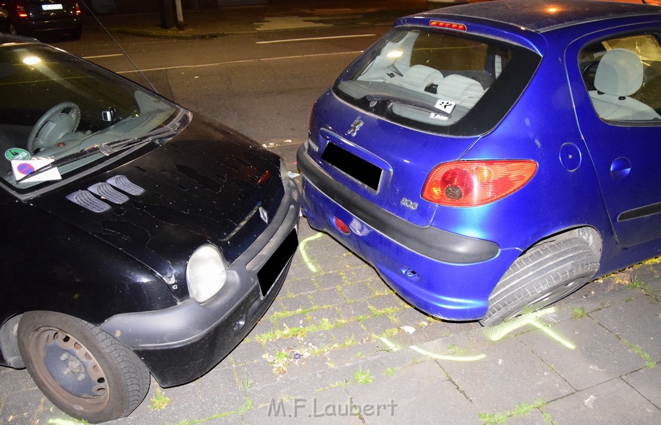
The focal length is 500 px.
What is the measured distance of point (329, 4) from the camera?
62.3ft

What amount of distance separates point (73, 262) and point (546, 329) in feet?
8.62

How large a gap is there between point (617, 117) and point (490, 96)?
2.90 feet

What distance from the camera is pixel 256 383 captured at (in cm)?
262

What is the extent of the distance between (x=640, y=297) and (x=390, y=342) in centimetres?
176

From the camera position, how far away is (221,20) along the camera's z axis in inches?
614

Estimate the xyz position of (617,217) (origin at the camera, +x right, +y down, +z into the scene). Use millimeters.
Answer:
(1631, 29, 2820)

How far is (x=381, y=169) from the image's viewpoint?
8.66 ft

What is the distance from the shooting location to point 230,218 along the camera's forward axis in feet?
8.34

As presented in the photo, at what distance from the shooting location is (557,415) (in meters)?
2.45

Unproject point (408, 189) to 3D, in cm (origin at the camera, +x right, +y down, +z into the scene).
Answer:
(40, -12, 252)

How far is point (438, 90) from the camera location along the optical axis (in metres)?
2.85

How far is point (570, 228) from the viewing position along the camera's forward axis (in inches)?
104

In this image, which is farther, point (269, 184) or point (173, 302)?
point (269, 184)

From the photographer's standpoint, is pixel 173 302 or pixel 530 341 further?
pixel 530 341

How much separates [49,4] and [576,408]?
13.4 m

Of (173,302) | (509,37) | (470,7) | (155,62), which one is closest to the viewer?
(173,302)

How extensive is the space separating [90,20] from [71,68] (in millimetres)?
15384

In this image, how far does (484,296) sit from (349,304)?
95 cm

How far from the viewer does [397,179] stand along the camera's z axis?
256 cm

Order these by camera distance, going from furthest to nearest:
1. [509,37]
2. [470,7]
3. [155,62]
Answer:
[155,62], [470,7], [509,37]

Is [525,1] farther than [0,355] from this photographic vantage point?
Yes

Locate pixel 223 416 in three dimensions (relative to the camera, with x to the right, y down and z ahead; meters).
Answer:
(-0.52, 1.00, 2.42)
